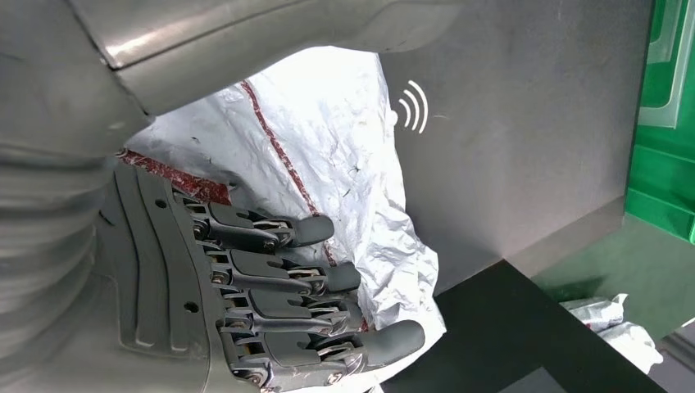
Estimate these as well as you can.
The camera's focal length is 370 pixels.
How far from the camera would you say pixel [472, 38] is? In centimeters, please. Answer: 23.0 centimeters
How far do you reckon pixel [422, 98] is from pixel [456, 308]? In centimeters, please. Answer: 18.2 centimeters
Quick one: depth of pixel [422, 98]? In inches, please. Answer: 9.2 inches
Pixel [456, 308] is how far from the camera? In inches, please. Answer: 12.3 inches
